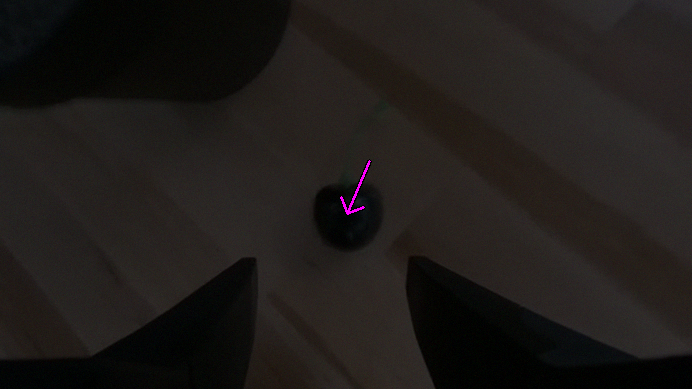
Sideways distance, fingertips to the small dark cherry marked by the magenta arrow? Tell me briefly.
Roughly 0.6 cm right for the small dark cherry marked by the magenta arrow.
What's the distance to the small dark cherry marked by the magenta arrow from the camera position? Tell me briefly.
13.6 cm, roughly.
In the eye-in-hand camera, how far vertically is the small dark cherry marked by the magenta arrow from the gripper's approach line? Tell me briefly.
0.5 cm up relative to the gripper axis.
